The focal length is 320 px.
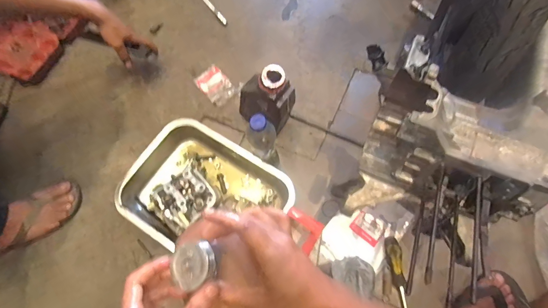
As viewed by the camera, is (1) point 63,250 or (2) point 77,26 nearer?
(1) point 63,250

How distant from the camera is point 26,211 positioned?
2.315 feet

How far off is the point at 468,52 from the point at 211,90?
1.999 ft

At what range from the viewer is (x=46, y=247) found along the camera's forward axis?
2.413ft

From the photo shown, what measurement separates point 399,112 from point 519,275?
0.47 metres

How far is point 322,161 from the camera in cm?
79.3

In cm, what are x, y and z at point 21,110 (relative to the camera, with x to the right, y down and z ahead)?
(-70.9, -12.1, 89.8)

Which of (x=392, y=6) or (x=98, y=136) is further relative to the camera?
(x=392, y=6)

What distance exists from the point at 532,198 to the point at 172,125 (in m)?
0.68

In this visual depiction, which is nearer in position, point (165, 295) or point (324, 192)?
point (165, 295)

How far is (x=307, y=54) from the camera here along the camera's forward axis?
0.93 m

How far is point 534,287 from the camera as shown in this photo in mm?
687

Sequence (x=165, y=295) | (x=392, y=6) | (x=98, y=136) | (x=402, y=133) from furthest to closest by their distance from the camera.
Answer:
(x=392, y=6)
(x=98, y=136)
(x=402, y=133)
(x=165, y=295)

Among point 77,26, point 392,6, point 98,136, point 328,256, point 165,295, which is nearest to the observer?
point 165,295

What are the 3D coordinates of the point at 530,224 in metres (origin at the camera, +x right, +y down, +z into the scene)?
(0.562, 0.156, 0.700)

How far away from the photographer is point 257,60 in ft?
3.03

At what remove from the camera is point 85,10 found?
2.252 ft

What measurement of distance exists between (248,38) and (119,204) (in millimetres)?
585

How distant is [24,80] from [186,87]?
45.4 cm

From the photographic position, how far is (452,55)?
0.51m

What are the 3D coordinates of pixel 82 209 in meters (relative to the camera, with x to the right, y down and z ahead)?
(-0.457, 0.132, 0.763)

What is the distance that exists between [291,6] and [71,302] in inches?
38.59

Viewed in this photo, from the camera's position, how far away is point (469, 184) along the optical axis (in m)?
0.47
